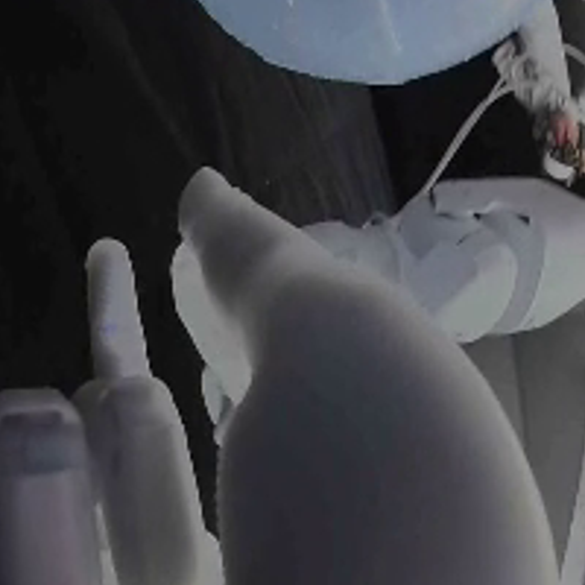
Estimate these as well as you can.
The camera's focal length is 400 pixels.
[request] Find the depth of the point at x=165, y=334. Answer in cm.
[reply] About 74.9cm from the camera.
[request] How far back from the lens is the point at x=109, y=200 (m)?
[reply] Around 0.655m.
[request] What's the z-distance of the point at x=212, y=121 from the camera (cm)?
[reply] About 96.0cm from the camera.
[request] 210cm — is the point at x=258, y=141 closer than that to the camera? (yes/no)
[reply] Yes.
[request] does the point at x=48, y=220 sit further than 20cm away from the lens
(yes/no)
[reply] Yes.
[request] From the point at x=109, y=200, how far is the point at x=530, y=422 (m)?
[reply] 2.028m
